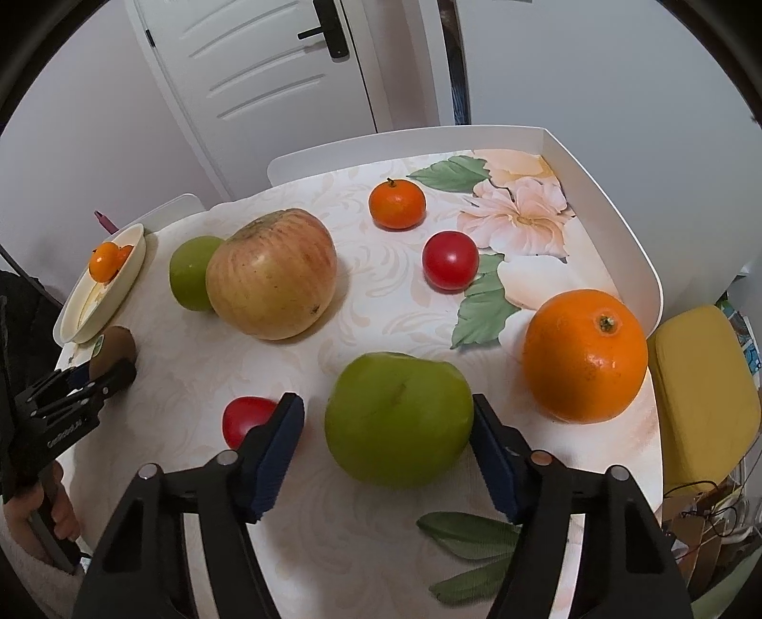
Question: Seen from in front of a backlit sign showing this photo, does the red tomato seen at (451, 254) appear to the left or right of the tangerine seen at (586, 351)? Return JSON.
Answer: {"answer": "left"}

Question: If you nudge a selection box from the tangerine seen at (586, 351) to the small green apple seen at (398, 413) on this image using arrow keys, do you press left or right? Return JSON.
Answer: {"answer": "left"}

Question: Suppose the red tomato seen at (451, 254) were placed in the small green apple seen at (398, 413)'s spot. Would it appear smaller in the camera image than it does now? Return JSON.
Answer: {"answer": "no"}

Question: If the camera's far clipping plane were pulled steadily inward, which of the red tomato seen at (451, 254) or the tangerine seen at (586, 351) would get clipped first? Return JSON.
Answer: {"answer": "the red tomato"}

